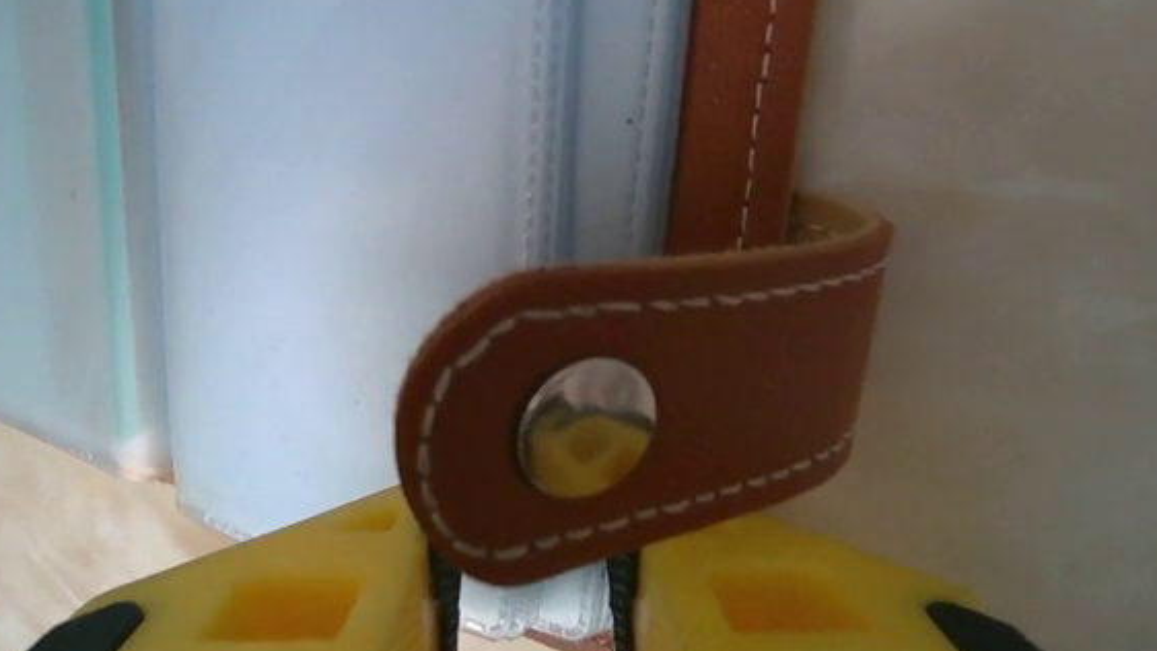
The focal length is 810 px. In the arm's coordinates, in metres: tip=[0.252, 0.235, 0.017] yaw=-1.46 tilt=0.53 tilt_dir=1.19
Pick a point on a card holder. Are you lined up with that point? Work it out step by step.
Card holder: pixel (7, 23)
Going straight down, the gripper lands at: (537, 518)
Offset right in the image ≈ -0.075 m
Offset up in the image ≈ 0.057 m
Image right, in the arm's axes = (cos(yaw), sin(yaw)) = (cos(-1.46), sin(-1.46)) = (0.111, -0.994)
Image up, in the arm's axes = (-sin(yaw), cos(yaw)) = (0.994, 0.111)
Move = offset right · image right + offset up · image up = -0.075 · (0.111, -0.994) + 0.057 · (0.994, 0.111) = (0.048, 0.081) m
Goal = tip + move = (0.252, 0.235) + (0.048, 0.081) = (0.300, 0.316) m
Length of the move = √(0.048² + 0.081²) = 0.094 m
Lined up (within 0.02 m)? 0.094 ≥ 0.02, so no
